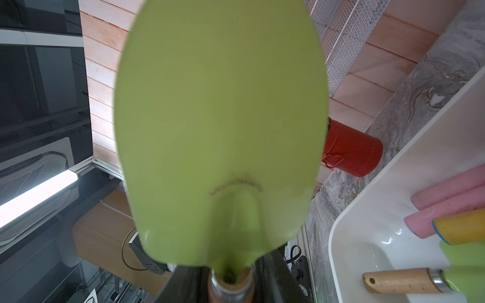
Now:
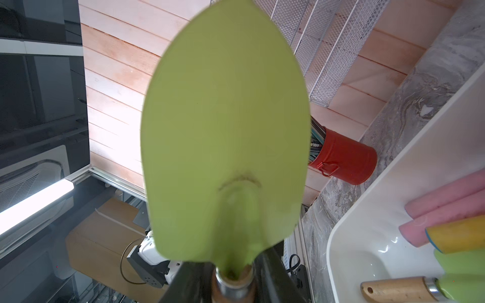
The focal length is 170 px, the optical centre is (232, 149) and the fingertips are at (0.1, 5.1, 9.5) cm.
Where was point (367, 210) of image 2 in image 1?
[371, 202]
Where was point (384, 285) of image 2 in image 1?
[387, 276]
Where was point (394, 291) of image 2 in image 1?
[396, 282]
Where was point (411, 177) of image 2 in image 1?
[418, 168]
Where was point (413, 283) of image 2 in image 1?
[416, 274]
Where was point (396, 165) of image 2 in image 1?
[403, 156]
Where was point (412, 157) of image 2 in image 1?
[422, 146]
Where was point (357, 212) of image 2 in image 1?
[360, 204]
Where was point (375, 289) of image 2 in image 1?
[377, 280]
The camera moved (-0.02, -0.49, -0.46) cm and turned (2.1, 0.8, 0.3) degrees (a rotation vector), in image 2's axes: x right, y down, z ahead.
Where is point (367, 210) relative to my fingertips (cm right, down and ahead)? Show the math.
In image 1: (371, 202)
Lens distortion: small
Without the rotation = (371, 202) rotated by (-2.1, -0.8, -0.3) degrees = (369, 208)
Parallax in x = 369 - 367 = 2 px, too small to triangulate
Estimated depth: about 25.9 cm
Right of the camera: about 20.6 cm
Down from the camera: about 8.7 cm
Offset = (right, down, depth) - fingertips = (20.6, 8.7, 25.9) - (0.1, 5.1, 9.5) = (20.5, 3.6, 16.4) cm
Would the fingertips close on that exact spot? no
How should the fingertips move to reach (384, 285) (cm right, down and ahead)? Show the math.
In image 1: (387, 276)
Lens distortion: small
Without the rotation = (387, 276) rotated by (-2.1, -0.8, -0.3) degrees = (388, 283)
Parallax in x = 388 - 384 = 4 px, too small to triangulate
Estimated depth: about 22.3 cm
Right of the camera: about 20.1 cm
Down from the camera: about 16.7 cm
Offset = (right, down, depth) - fingertips = (20.1, 16.7, 22.3) - (0.1, 5.1, 9.5) = (20.0, 11.6, 12.8) cm
Would the fingertips close on that exact spot? no
